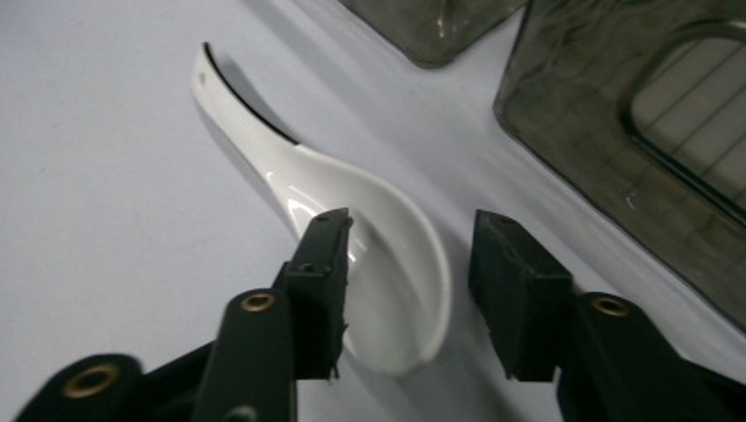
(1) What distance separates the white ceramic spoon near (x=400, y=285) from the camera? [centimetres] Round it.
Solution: 11 centimeters
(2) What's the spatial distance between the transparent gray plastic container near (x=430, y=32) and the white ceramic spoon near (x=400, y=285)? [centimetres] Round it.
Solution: 8 centimeters
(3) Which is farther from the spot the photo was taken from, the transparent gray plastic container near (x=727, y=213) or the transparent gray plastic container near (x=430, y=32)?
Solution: the transparent gray plastic container near (x=430, y=32)
